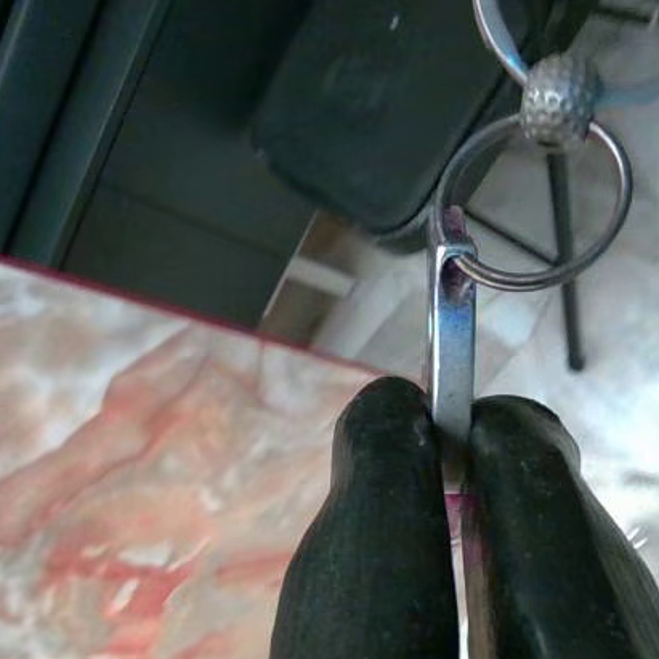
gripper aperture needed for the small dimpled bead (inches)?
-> 0.4 inches.
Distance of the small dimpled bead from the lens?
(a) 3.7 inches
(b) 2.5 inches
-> (a) 3.7 inches
